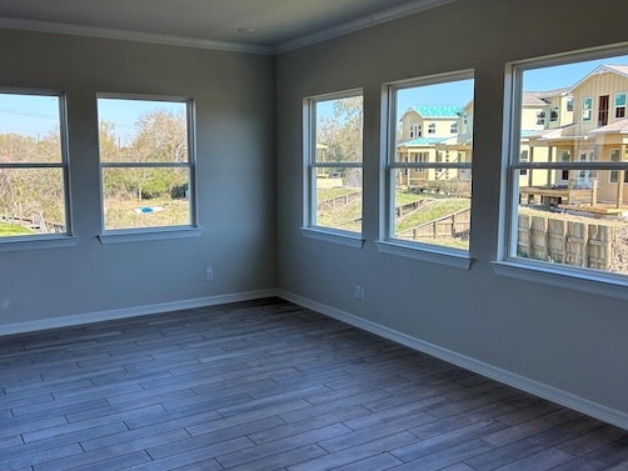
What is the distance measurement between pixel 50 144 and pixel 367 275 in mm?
3090

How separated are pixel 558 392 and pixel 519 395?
0.76ft

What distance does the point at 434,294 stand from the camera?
440 centimetres

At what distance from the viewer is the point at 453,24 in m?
4.06

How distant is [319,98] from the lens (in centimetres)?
553

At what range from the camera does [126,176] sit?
5358 mm

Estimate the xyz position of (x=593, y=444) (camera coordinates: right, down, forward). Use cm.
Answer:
(149, 111, 308)

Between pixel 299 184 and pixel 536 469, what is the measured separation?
12.1 ft

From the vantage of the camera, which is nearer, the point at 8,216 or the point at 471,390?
the point at 471,390

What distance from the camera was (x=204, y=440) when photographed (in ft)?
10.1

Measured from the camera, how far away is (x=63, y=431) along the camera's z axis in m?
3.14

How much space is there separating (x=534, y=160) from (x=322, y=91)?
2.33m

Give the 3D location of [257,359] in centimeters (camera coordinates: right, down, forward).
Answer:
(-44, 96, 433)

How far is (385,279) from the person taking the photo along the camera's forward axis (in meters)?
4.85

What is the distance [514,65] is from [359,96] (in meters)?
1.60

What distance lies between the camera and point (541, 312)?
3.65 meters

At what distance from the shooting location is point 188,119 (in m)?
5.65

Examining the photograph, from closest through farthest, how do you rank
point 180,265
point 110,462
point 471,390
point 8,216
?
point 110,462, point 471,390, point 8,216, point 180,265

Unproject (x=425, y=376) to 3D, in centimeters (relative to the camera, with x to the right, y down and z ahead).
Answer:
(79, 99, 401)

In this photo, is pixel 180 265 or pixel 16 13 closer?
pixel 16 13

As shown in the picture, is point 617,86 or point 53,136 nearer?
point 617,86

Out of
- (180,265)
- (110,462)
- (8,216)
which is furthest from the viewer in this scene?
(180,265)

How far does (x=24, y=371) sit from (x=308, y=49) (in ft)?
12.5
